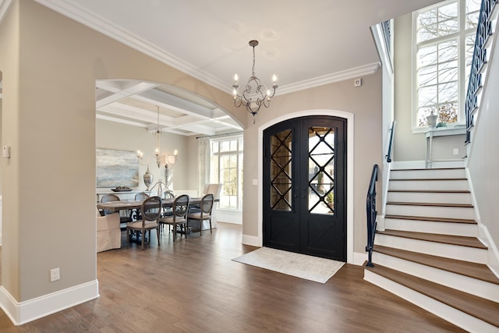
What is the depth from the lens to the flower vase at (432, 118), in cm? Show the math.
Edge pixels: (433, 110), (430, 127)
True span across the view ≈ 37.3 cm
Span in pixels = √((433 − 430)² + (127 − 110)²) = 17 px
Focal length ≈ 260 px
Depth = focal length × true span ÷ span in pixels = 260 × 37.3 ÷ 17 = 570.5 cm
